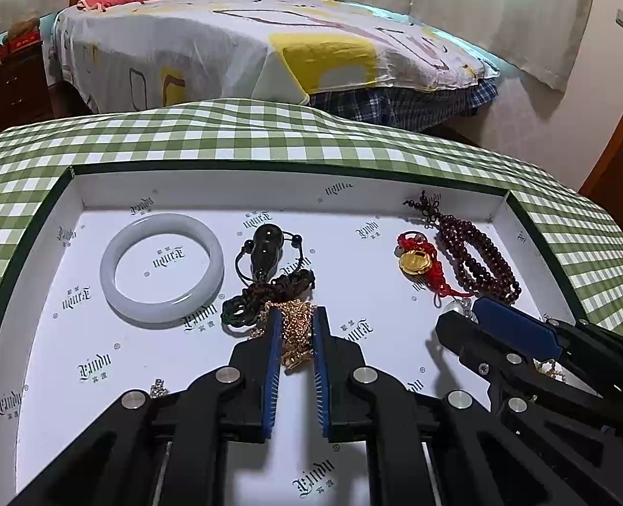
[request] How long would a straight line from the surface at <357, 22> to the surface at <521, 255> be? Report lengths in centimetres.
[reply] 88
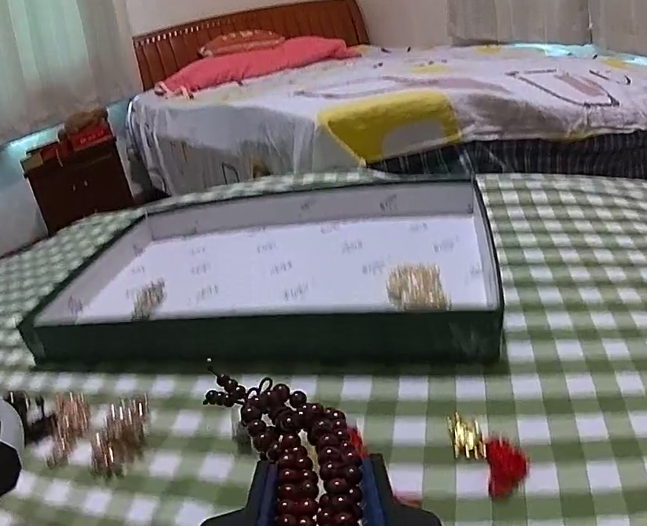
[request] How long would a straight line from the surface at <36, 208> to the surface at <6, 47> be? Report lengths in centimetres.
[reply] 91
